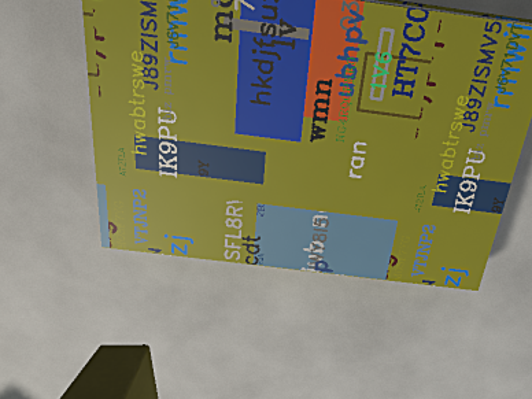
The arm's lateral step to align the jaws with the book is 0.021 m to the left.
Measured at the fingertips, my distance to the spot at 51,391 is 0.356 m.
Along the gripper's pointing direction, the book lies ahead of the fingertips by 0.182 m.
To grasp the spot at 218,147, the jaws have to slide left.
